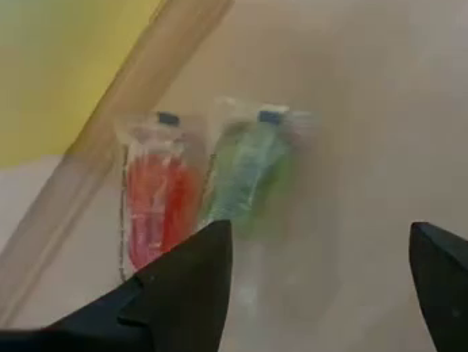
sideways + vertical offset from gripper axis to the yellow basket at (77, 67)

left by 8.1 centimeters; up by 3.5 centimeters

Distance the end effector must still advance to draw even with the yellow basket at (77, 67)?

about 5.6 centimeters

